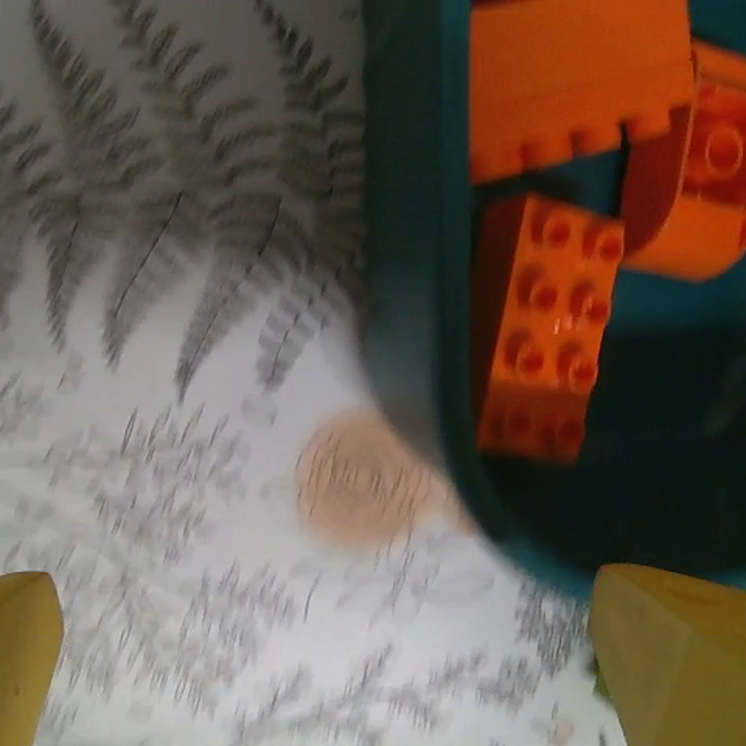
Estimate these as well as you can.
Of the studs-up orange brick seen at <547, 257> and the teal bin seen at <686, 482>, which one is farther from the gripper's fingertips?
Answer:
The teal bin
Say left or right: where is the orange lego seen at <697, 179> relative to the gripper in the picture?
Answer:
Right
Tell me whether the orange lego seen at <697, 179> needs to go down or up in the image to reach the teal bin seen at <686, 482>.
Answer:
Down
Is 19 centimetres forward too short, in the sense that the gripper's fingertips would stop short of the orange lego seen at <697, 179>?
Answer:
No
